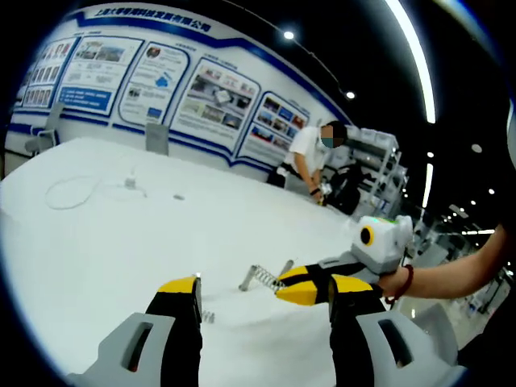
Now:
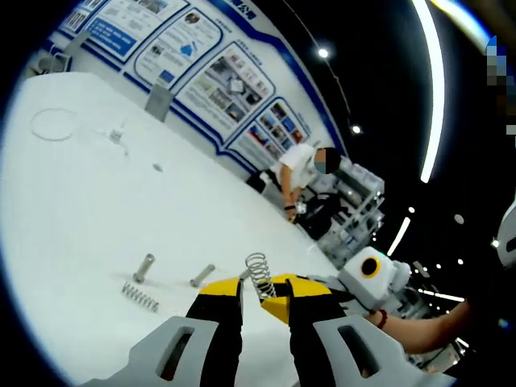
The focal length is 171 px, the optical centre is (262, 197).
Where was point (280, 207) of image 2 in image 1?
[306, 194]
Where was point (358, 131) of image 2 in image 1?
[352, 96]
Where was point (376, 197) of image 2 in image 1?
[393, 153]
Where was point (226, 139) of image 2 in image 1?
[233, 149]
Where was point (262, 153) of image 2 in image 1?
[271, 149]
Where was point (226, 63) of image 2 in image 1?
[204, 79]
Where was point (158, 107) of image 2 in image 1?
[158, 143]
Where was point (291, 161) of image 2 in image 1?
[301, 147]
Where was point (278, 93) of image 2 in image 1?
[264, 89]
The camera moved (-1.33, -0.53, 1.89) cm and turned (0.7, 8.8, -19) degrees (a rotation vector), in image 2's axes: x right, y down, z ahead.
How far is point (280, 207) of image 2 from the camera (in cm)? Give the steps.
In image 1: (306, 194)
Lens distortion: small
With the camera's turn undone = (306, 194) rotated by (-0.7, -8.8, 19) degrees = (278, 206)
Shift in x = 278 - 280 = -2 px, too small to triangulate
Depth ≈ 174.6 cm
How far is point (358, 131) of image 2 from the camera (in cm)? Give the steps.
In image 1: (352, 96)
Lens distortion: too large to triangulate
Depth ≈ 261.0 cm
